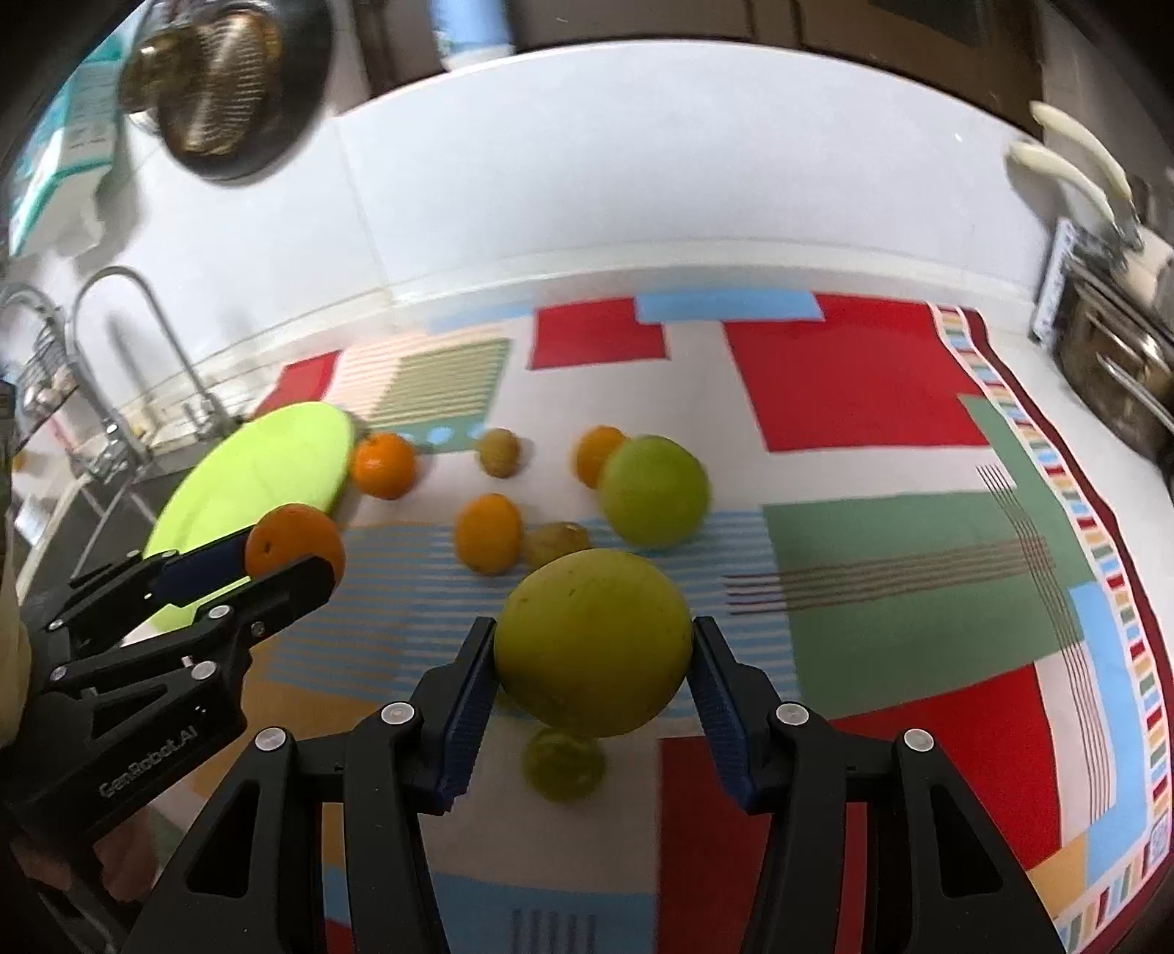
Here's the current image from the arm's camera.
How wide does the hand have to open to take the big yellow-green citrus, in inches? around 1.8 in
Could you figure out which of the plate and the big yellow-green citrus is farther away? the plate
